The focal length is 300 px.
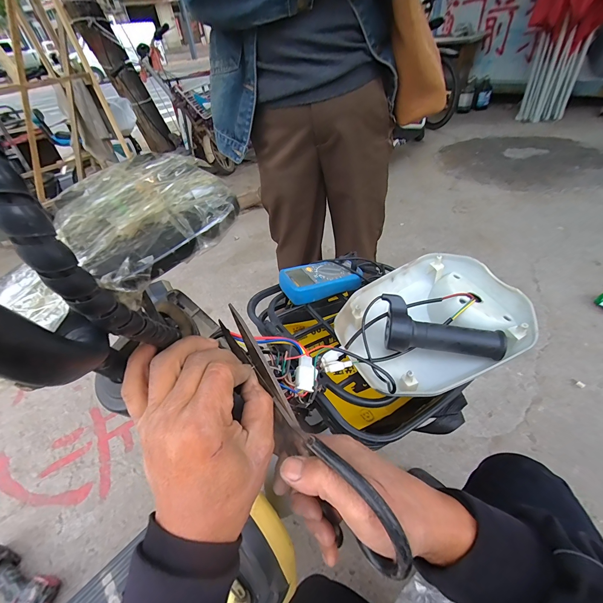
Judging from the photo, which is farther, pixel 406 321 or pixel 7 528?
pixel 7 528

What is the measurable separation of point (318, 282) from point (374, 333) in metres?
0.118

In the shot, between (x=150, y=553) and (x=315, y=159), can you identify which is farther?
(x=315, y=159)

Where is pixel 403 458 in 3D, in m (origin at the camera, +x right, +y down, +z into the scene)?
(0.293, 0.450, 0.849)

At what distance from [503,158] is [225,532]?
2757 mm

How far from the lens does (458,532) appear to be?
20.4cm

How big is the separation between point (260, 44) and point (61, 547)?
1266 mm

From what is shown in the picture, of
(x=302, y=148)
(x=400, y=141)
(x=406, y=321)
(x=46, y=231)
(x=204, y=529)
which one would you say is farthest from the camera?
(x=400, y=141)

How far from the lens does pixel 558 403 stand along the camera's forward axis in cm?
93.2

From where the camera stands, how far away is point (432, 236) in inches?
61.79

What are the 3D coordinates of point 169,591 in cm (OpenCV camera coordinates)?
(-7.4, 16.1, 16.5)

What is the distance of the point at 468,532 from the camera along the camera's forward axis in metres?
0.205

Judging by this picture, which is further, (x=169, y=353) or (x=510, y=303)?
(x=510, y=303)

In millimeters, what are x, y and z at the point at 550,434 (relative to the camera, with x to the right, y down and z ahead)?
(729, 389, 868)

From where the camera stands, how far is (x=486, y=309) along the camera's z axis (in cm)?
39.0

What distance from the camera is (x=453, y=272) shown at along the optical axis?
443 mm

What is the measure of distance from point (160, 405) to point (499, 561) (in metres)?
0.251

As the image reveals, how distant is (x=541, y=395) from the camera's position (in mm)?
952

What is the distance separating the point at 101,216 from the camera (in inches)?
7.26

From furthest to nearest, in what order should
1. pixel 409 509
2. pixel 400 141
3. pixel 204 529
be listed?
pixel 400 141
pixel 409 509
pixel 204 529

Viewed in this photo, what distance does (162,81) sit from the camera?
2.104 m

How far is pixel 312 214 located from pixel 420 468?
2.506 feet

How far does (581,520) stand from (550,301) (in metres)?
1.198
